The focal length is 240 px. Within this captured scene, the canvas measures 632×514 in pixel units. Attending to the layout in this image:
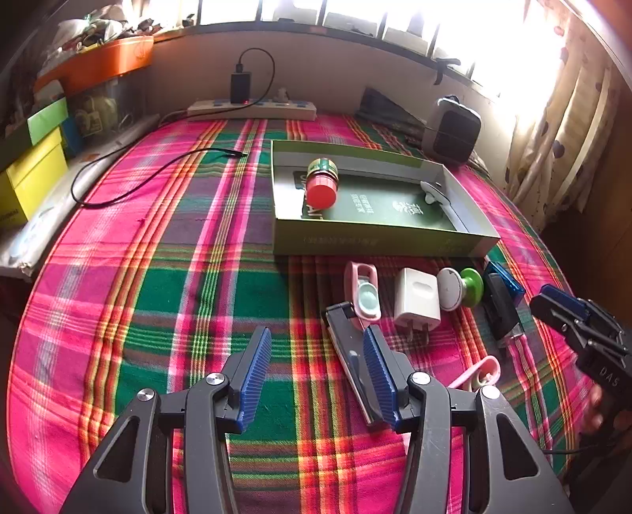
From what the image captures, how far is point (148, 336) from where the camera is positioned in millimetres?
126

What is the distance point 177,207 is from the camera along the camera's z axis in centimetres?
20.4

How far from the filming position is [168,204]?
8.05 inches

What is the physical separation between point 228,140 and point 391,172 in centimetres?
23.7

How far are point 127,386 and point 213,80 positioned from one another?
585 mm

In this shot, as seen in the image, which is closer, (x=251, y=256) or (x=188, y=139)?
(x=251, y=256)

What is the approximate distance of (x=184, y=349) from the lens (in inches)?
5.04

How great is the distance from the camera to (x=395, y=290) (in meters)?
0.18

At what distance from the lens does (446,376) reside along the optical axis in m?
0.14

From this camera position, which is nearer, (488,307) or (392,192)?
(488,307)

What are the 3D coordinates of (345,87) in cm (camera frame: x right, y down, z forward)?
(6.8, -42.0, 44.9)

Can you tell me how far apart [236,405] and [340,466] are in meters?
0.08

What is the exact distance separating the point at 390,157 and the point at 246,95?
31.7cm

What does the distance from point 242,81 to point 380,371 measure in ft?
1.64

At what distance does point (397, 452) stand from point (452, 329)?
0.347ft

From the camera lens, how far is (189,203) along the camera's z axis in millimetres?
210

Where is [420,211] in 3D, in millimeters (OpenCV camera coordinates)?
(123, -67, 262)

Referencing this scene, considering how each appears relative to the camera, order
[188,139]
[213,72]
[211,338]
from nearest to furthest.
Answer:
[211,338] < [188,139] < [213,72]

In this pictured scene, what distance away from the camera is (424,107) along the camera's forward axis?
0.48m

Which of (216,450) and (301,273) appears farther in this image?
(301,273)

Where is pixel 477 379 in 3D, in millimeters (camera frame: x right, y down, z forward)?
(112, 77, 129)

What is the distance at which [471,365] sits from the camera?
0.491 ft

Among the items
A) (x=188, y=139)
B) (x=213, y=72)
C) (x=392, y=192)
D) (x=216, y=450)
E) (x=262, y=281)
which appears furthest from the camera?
(x=213, y=72)
